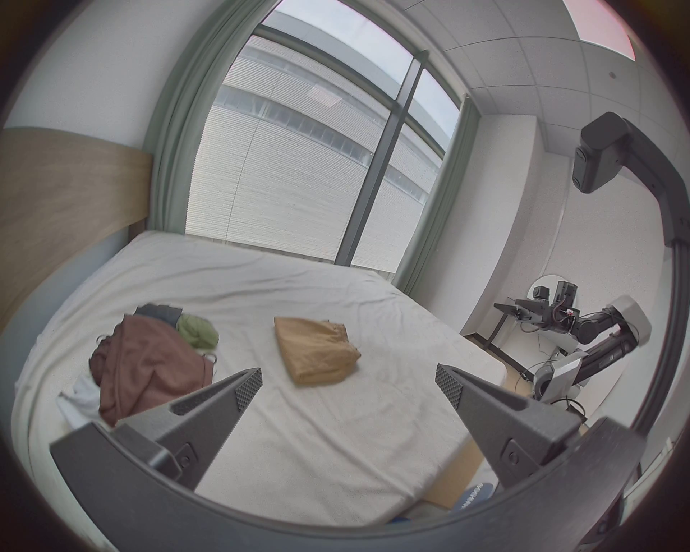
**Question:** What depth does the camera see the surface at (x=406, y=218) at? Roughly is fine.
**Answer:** ~1.9 meters.

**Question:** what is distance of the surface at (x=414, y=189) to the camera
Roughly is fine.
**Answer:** ~1.9 meters.

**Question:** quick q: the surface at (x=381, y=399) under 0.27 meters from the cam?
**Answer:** No.

